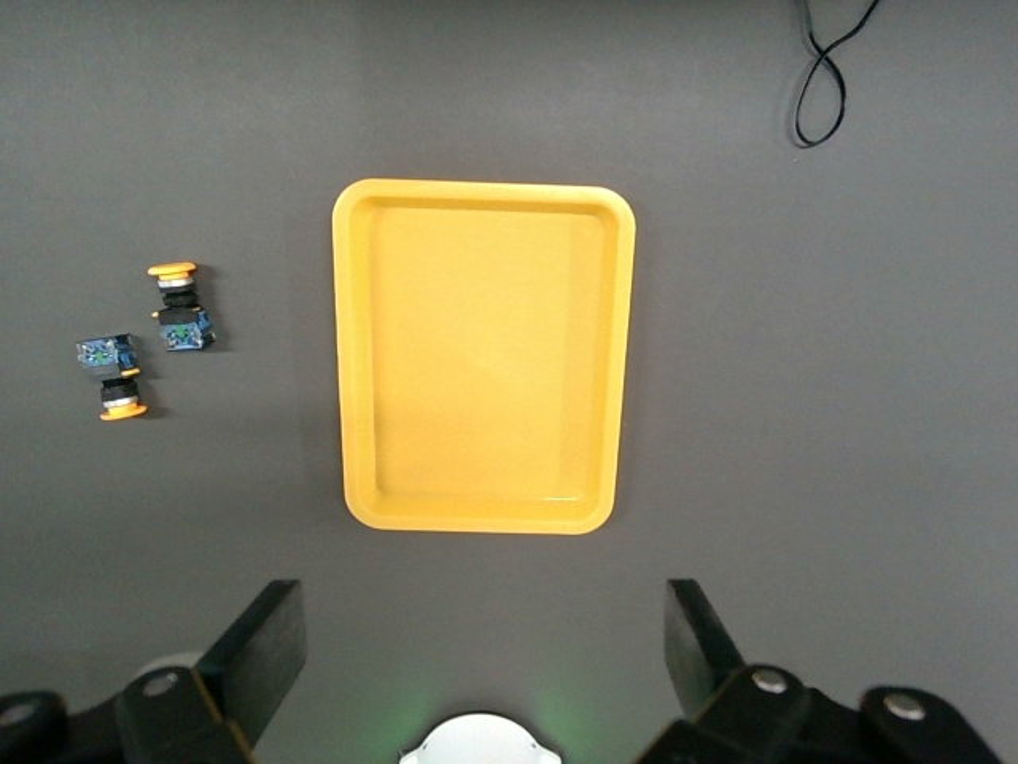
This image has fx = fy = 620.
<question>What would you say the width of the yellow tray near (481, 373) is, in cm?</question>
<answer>27 centimeters</answer>
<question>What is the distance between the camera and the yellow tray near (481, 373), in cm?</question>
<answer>60 centimeters</answer>
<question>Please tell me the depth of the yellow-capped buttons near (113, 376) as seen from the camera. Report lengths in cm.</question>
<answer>59 centimeters</answer>
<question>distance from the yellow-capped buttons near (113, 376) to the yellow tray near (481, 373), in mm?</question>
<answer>355 millimeters</answer>
